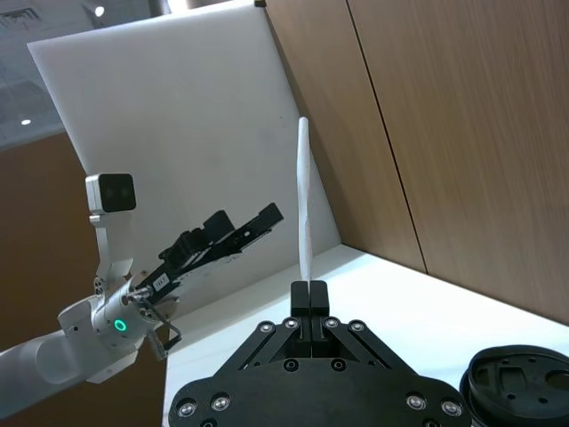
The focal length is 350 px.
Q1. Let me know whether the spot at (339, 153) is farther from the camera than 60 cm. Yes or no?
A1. Yes.

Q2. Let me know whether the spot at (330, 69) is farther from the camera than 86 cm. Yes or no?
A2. No.

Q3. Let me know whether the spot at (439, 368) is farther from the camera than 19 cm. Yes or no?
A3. Yes.

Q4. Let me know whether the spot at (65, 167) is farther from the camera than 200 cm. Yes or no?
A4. No.

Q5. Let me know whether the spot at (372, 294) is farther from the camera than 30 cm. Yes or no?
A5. Yes.

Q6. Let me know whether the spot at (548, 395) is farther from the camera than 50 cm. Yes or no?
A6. No.

